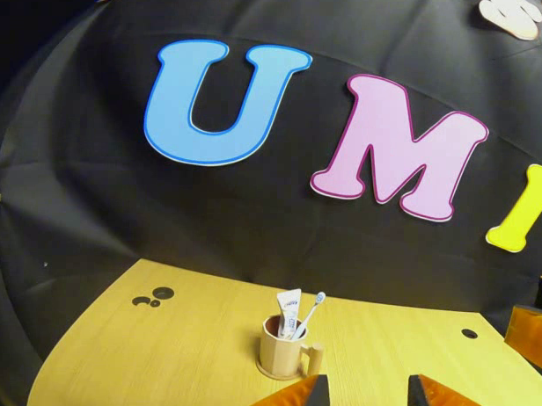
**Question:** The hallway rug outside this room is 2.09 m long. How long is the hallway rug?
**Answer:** 2.09 m

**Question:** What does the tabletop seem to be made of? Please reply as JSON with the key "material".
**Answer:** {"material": "wood"}

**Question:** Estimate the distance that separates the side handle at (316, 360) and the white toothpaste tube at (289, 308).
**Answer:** about 110mm

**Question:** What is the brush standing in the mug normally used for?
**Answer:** It is normally used for cleaning teeth.

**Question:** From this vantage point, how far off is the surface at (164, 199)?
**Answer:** about 661mm

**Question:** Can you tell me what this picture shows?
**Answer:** A mug holding a toothbrush and a tube stands on a light table in front of a dark backdrop decorated with big colourful letters.

